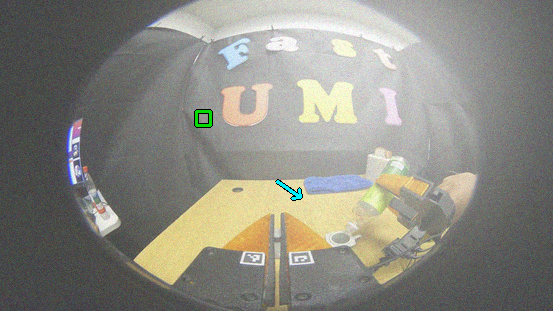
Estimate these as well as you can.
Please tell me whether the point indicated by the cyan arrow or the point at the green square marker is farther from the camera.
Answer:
The point at the green square marker, I'd say.
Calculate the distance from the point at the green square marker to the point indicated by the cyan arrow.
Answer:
It comes to 70.8cm.
